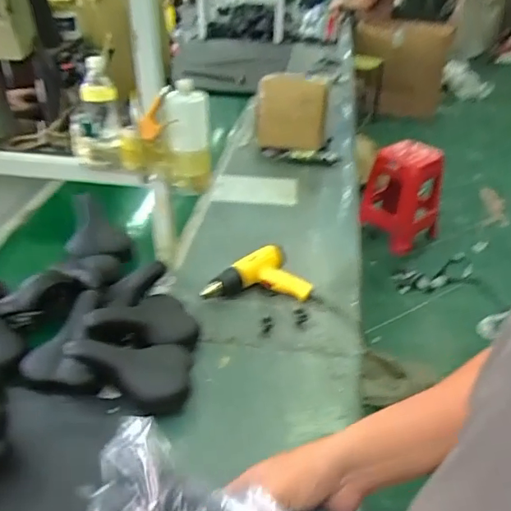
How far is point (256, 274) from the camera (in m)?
1.397
